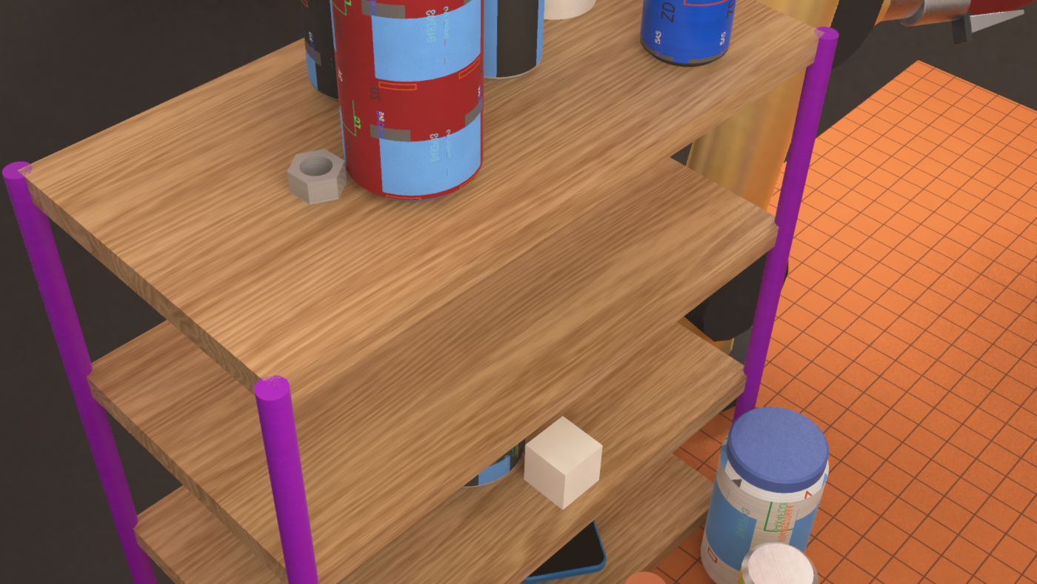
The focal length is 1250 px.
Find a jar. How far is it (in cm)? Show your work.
Pixel: (764, 488)
Edge pixels: (713, 488), (817, 509)
Size in pixels = sqrt((817 - 713)**2 + (509 - 488)**2) = 106 px
Physical size ~ 7.8 cm
Distance from the camera = focal length * physical size / size in pixels = 1250 * 7.8 / 106 = 92.0 cm
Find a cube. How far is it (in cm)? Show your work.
Pixel: (562, 462)
Edge pixels: (539, 491), (585, 433)
Size in pixels = sqrt((585 - 539)**2 + (491 - 433)**2) = 74 px
Physical size ~ 5.2 cm
Distance from the camera = focal length * physical size / size in pixels = 1250 * 5.2 / 74 = 87.8 cm
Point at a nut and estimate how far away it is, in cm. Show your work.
Pixel: (317, 176)
Edge pixels: (288, 182), (345, 171)
Size in pixels = sqrt((345 - 288)**2 + (182 - 171)**2) = 58 px
Physical size ~ 2.9 cm
Distance from the camera = focal length * physical size / size in pixels = 1250 * 2.9 / 58 = 62.5 cm
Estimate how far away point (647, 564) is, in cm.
100.9
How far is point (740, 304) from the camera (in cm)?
107.5
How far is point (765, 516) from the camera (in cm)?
92.9
